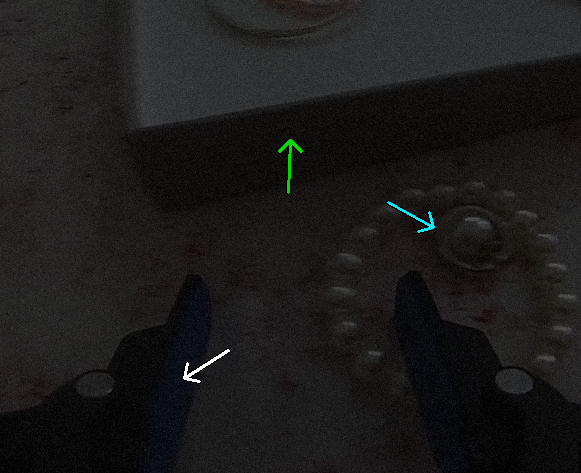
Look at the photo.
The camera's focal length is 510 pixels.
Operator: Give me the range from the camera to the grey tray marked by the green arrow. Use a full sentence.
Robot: The grey tray marked by the green arrow sits 5.1 in from the camera.
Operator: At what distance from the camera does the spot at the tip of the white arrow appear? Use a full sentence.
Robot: The camera's distance to the spot at the tip of the white arrow comes out to 3.7 in.
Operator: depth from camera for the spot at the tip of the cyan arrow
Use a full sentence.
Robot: The distance from the camera to the spot at the tip of the cyan arrow is 5.5 in.
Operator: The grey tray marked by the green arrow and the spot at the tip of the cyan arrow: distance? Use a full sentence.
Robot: The distance from the grey tray marked by the green arrow to the spot at the tip of the cyan arrow is 1.9 in.
